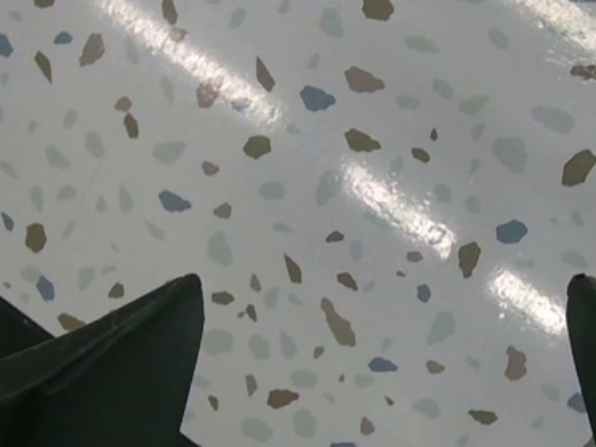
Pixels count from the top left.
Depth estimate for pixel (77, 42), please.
Approximately 36.6 cm.
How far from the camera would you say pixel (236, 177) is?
Roughly 35.2 cm from the viewpoint.
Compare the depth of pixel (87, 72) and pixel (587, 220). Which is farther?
I think pixel (87, 72).
